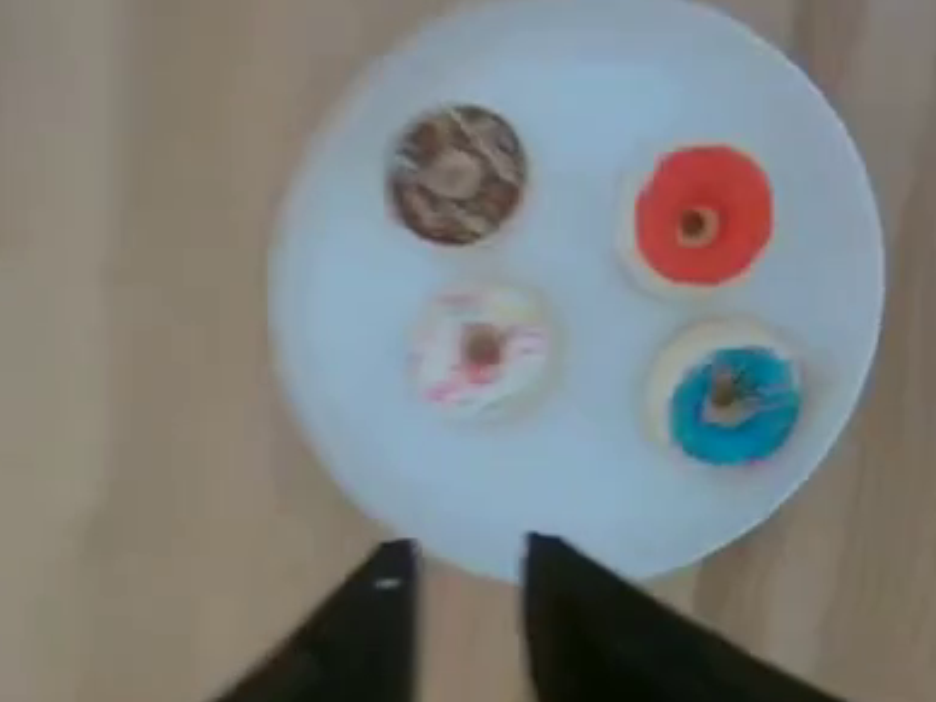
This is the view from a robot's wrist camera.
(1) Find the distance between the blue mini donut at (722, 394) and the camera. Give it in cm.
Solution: 26.0
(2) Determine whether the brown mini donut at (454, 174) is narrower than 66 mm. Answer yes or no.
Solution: yes
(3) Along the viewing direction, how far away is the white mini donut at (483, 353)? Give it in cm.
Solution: 27.2
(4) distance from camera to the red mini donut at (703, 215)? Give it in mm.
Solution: 250
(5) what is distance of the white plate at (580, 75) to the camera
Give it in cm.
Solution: 24.7
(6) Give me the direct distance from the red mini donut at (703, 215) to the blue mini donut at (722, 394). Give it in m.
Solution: 0.059
